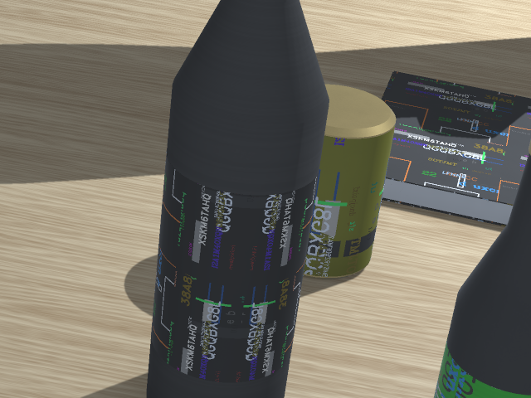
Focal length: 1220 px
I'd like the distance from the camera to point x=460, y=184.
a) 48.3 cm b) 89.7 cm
b)
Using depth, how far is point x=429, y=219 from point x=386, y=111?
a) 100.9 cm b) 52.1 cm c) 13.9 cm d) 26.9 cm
c)
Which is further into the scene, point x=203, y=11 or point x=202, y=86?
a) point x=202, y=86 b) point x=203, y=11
b)
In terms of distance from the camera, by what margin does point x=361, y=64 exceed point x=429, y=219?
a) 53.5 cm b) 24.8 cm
b)
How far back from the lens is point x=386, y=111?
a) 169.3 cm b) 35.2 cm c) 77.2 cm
c)
